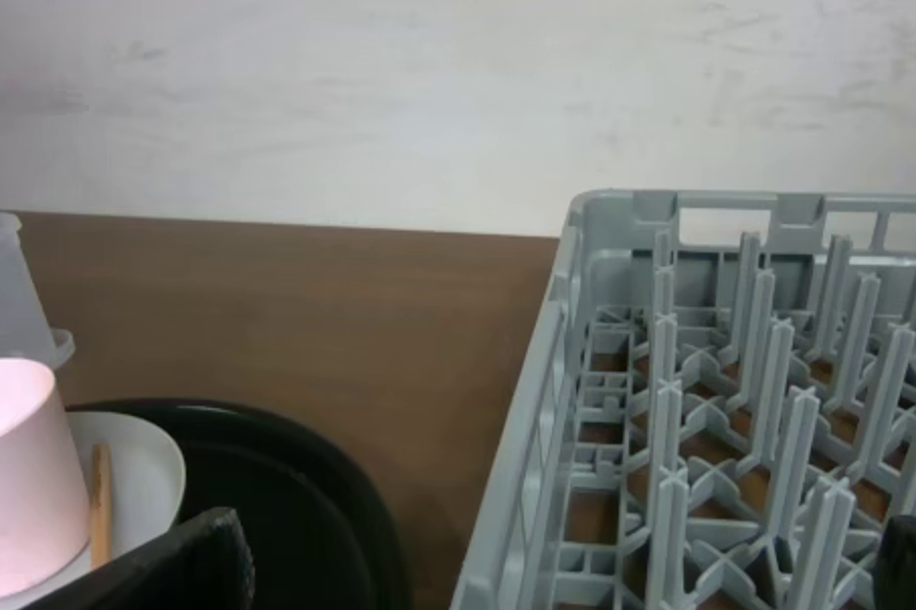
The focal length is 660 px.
Operator: Which way, right or left, would I slide the gripper in a photo edit to move it away from the pink cup?
A) left
B) right
Robot: B
Operator: Would a rightward sideways sweep of the gripper, in the camera's view, be the direction that could clip the pink cup?
A) no
B) yes
Robot: A
